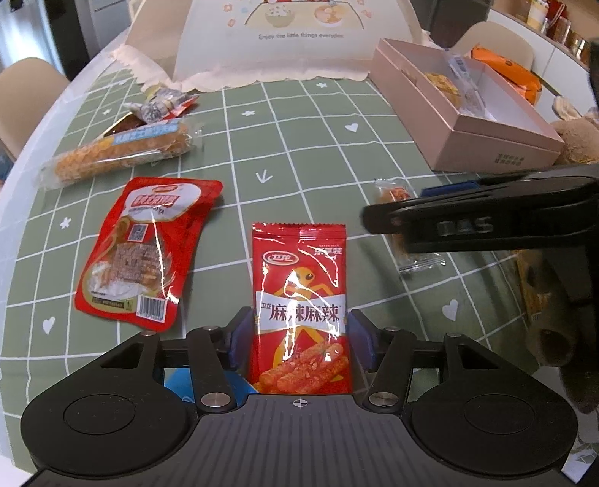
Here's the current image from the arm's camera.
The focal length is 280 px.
Operator: What's the depth of the red spicy-strip packet seen at [300, 301] in this frame in centimeters? Format: JSON
Robot: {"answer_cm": 14.5}
Operator: Please compare the red pouch seen at [142, 248] and pixel [141, 352] and say which is nearer to the camera. Format: JSON
Robot: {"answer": "pixel [141, 352]"}
Operator: Is it more than 30 centimetres from the camera to the long wrapped pastry seen at [124, 153]? Format: JSON
Robot: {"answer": false}
Operator: Estimate the distance that separates the red pouch seen at [142, 248] and the long wrapped pastry seen at [124, 153]. [centimeters] Format: JSON
Robot: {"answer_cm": 11.1}
Operator: How far from the camera would you say pixel [353, 409] is in centimeters? Format: JSON
Robot: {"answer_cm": 5.8}
Operator: How far into the scene is pixel [149, 361], counting from the camera in centimeters? Format: JSON
Robot: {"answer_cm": 7.0}
Operator: Does pixel [458, 99] appear closer to the camera than pixel [271, 427] in this picture? Format: JSON
Robot: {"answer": false}
